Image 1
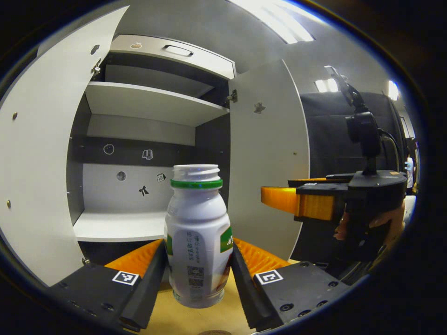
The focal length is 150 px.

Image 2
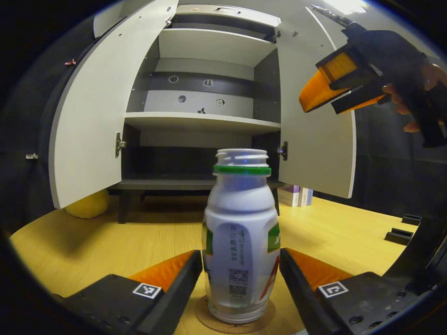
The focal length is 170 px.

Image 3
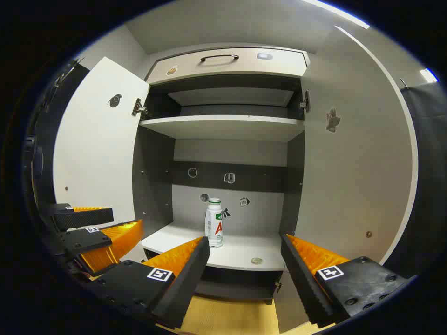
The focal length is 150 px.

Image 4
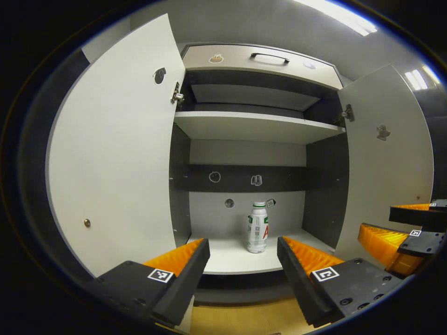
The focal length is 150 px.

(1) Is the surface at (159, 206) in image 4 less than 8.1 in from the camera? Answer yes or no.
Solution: No.
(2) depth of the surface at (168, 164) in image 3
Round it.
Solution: 24 in.
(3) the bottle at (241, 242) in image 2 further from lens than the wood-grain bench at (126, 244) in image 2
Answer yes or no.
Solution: No.
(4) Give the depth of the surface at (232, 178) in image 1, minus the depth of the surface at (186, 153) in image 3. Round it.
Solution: -5 in.
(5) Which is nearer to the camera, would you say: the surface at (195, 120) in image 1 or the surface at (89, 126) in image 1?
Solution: The surface at (89, 126) in image 1.
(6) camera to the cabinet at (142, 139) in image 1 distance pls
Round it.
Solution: 21 in.
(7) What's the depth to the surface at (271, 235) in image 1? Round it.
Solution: 14 in.
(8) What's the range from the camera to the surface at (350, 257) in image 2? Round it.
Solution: 8 in.
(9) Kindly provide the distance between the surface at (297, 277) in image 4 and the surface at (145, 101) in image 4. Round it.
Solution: 11 in.
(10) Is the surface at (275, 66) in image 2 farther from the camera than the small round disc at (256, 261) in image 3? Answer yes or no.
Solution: Yes.
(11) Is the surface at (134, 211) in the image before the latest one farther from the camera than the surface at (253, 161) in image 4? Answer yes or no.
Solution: No.
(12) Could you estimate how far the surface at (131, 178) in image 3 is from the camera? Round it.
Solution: 15 in.
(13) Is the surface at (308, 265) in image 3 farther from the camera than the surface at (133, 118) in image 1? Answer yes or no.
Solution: No.
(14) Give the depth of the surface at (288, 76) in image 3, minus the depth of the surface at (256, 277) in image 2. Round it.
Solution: 9 in.
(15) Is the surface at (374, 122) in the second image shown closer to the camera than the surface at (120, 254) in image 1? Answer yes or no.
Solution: No.
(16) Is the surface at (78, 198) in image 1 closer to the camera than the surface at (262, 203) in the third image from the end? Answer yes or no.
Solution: No.
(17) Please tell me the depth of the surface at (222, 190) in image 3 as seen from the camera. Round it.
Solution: 23 in.
